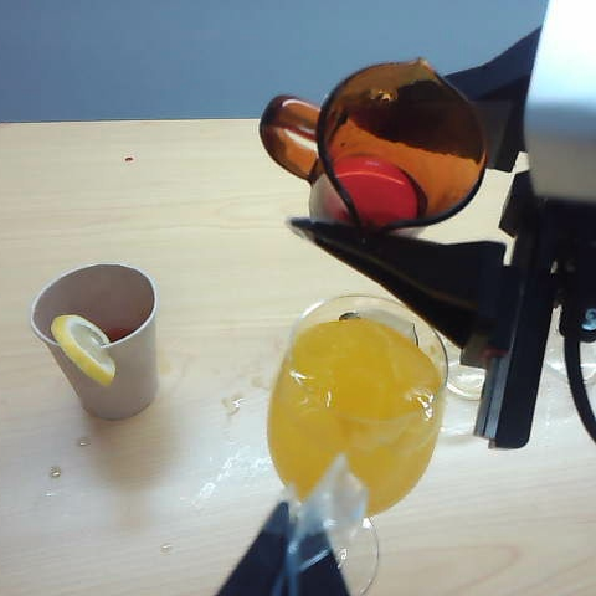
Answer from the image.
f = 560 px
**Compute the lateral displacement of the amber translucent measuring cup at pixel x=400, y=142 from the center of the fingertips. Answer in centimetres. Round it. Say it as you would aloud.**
right three centimetres

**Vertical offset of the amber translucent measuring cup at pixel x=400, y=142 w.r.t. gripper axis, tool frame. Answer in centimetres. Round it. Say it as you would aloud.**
up three centimetres

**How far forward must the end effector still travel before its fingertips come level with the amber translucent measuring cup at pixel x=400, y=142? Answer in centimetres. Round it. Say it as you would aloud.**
fifteen centimetres

